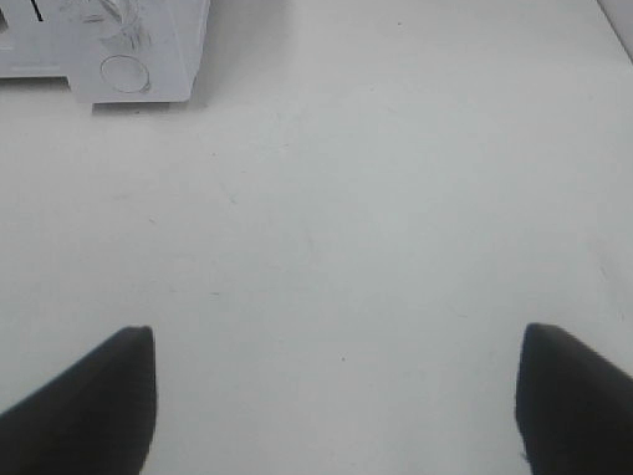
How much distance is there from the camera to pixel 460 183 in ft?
1.569

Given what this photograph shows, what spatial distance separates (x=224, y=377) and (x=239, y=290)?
0.202 feet

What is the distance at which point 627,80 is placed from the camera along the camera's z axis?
0.552 m

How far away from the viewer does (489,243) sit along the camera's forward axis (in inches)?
17.42

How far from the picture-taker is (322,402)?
37.4 centimetres

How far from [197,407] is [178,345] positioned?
44mm

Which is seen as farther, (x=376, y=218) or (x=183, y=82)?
(x=183, y=82)

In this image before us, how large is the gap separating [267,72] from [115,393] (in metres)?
0.494

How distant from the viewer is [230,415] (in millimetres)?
371

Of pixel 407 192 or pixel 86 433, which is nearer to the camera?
pixel 86 433

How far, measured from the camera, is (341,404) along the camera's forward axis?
37.3 cm

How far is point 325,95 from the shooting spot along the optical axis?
0.543 meters

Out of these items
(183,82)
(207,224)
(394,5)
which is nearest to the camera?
(207,224)

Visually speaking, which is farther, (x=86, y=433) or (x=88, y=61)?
(x=88, y=61)

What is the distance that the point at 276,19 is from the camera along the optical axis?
2.011 ft

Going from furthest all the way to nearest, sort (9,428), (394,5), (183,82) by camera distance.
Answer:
(394,5) → (183,82) → (9,428)

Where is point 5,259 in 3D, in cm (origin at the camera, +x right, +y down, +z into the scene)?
(-21.5, 1.5, 44.4)

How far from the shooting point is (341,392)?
1.238ft

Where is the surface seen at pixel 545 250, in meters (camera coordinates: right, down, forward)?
(0.162, 0.009, 0.438)

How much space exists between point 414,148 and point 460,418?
223 mm

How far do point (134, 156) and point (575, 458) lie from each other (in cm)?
45.4

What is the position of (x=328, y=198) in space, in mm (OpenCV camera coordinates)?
(9, -30, 470)
